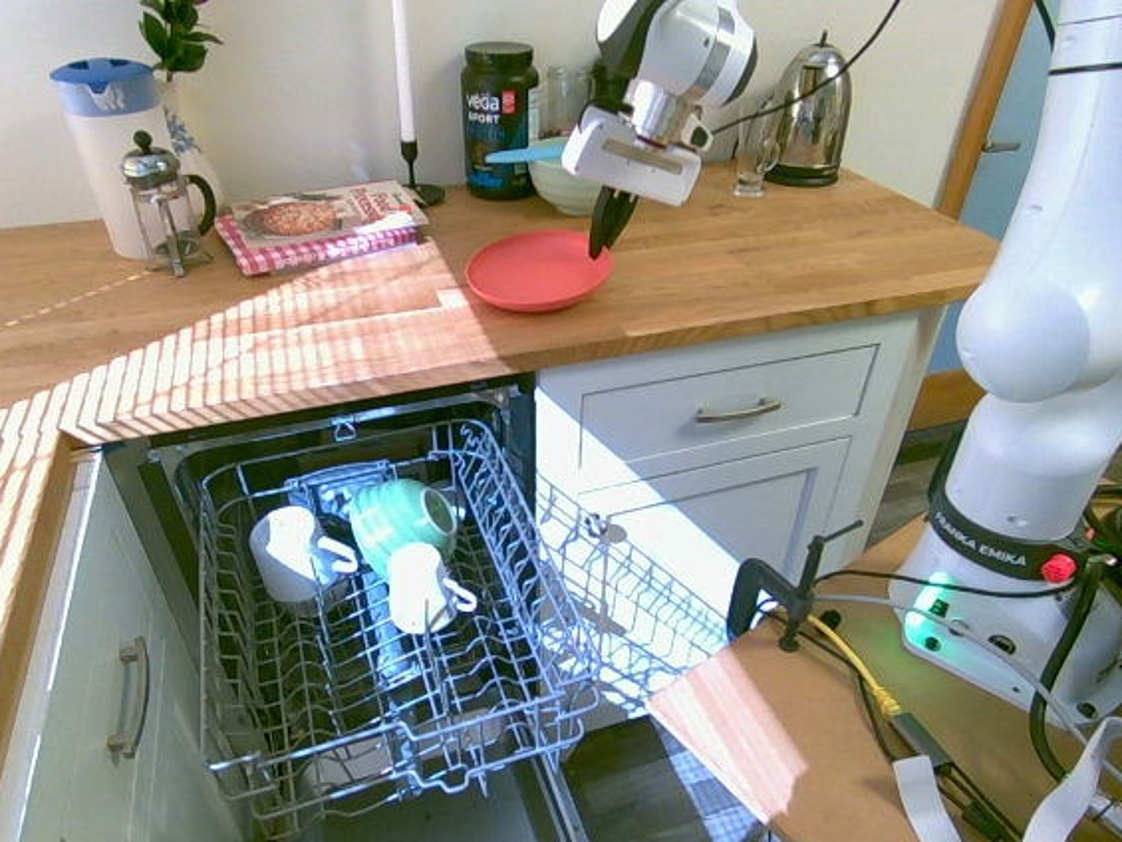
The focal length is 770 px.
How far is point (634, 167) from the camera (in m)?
0.978
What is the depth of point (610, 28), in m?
0.795
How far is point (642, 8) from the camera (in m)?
0.760
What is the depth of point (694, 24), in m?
0.792
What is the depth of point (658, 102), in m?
0.916
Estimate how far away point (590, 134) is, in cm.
91.8
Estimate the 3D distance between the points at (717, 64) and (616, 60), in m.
0.108
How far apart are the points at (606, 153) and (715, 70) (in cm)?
16.8
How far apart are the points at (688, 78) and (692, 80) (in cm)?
0.5
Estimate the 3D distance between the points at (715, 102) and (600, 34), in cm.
15.0
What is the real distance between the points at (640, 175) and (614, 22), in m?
0.222
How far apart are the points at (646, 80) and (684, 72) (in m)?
0.042
